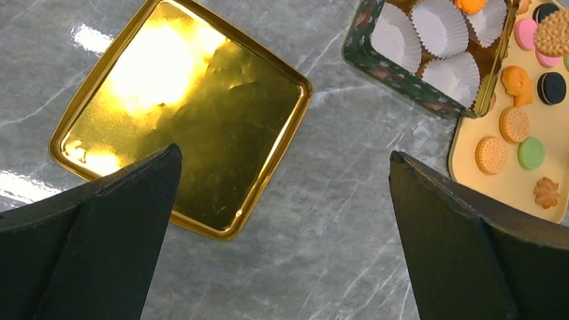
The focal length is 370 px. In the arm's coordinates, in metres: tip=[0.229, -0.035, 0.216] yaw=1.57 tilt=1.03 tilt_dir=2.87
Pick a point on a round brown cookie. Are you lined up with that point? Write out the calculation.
Round brown cookie: at (559, 31)
Where the gripper would land if it went straight down: (201, 150)
Error right in the picture ~ 0.330 m
Error up in the picture ~ 0.125 m
Picture right, in the arm's axes = (cos(yaw), sin(yaw)) = (cos(1.57), sin(1.57)) = (0.001, 1.000)
Picture up, in the arm's axes = (-sin(yaw), cos(yaw)) = (-1.000, 0.001)
Move = error right * picture right + error up * picture up = 0.330 * (0.001, 1.000) + 0.125 * (-1.000, 0.001) = (-0.125, 0.330) m
New position = tip + move = (0.229, -0.035) + (-0.125, 0.330) = (0.104, 0.295) m
Length of the move = sqrt((-0.125)**2 + 0.330**2) = 0.353 m
Lined up (within 0.02 m)? 0.353 >= 0.02, so no
